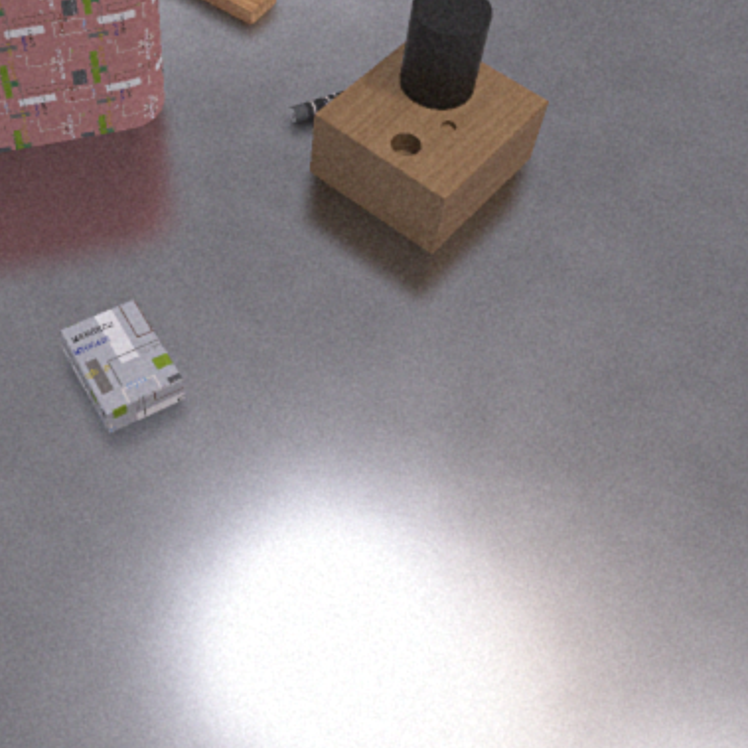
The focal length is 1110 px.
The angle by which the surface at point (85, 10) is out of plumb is 0°.
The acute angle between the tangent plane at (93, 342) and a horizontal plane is 0°.
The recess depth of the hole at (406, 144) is 0.014 m.
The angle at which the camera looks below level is 57°.
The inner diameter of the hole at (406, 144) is 0.018 m.
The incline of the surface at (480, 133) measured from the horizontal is 0°.
